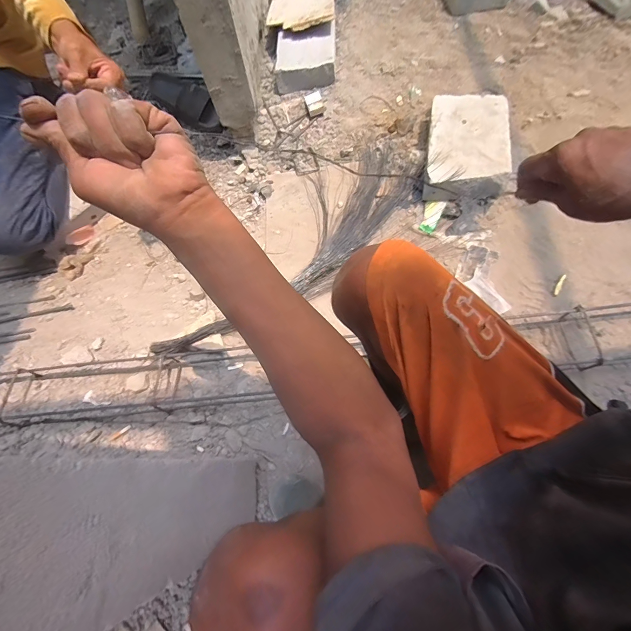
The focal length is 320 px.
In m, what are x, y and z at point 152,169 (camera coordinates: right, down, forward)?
(-0.117, -0.104, 0.232)

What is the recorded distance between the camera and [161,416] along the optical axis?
2.374ft

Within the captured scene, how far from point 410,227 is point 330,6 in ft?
2.870

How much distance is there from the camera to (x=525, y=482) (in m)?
0.351

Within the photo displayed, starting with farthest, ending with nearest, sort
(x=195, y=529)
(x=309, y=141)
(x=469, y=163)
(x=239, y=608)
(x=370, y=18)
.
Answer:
1. (x=370, y=18)
2. (x=309, y=141)
3. (x=469, y=163)
4. (x=195, y=529)
5. (x=239, y=608)

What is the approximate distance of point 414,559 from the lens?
0.667 feet

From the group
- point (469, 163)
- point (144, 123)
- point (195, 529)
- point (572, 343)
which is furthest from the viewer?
point (469, 163)

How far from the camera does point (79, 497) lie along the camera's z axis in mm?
220

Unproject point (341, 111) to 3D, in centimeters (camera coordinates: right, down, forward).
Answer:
(8.5, -66.6, 105.8)

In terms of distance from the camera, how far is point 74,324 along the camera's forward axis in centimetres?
82.1

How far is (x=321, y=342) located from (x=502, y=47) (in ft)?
4.339

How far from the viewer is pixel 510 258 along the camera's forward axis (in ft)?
2.621

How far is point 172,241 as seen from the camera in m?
0.254

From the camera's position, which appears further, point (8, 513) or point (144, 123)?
point (144, 123)

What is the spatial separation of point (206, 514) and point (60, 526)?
227 mm

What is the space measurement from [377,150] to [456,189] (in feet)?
0.907

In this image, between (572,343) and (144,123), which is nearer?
(144,123)

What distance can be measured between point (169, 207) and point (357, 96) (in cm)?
107.3

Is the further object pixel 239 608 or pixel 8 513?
pixel 239 608

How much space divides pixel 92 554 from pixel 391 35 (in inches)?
60.32

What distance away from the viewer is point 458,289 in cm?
34.1

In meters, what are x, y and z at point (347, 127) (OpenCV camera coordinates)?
(0.100, -0.596, 1.028)

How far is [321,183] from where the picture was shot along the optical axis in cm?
94.6
